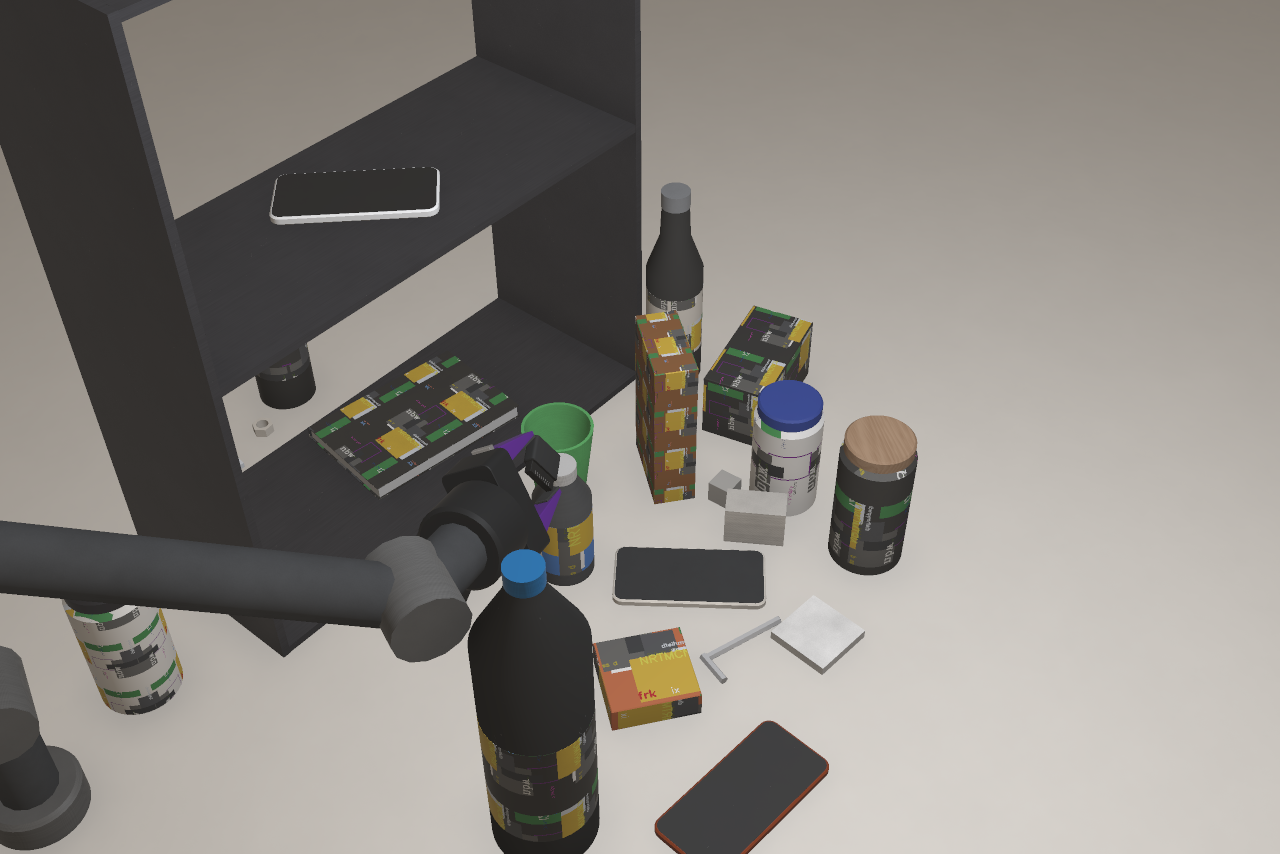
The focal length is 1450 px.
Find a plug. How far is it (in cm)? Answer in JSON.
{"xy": [541, 463], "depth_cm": 121.8}
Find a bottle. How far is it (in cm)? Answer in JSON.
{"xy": [569, 528], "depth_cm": 131.4}
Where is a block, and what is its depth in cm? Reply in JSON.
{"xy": [721, 487], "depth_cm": 142.9}
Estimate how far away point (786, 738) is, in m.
1.230
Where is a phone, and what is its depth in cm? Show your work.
Pixel: (355, 195)
Edge pixels: (272, 200), (439, 191)
Span in the image = √((439 - 272)² + (200 - 191)²) = 167 px
True span ≈ 14.5 cm
Distance = focal length × true span / span in the image = 1450 × 14.5 / 167 = 125.9 cm
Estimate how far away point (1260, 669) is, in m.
1.292
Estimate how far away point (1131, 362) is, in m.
1.601
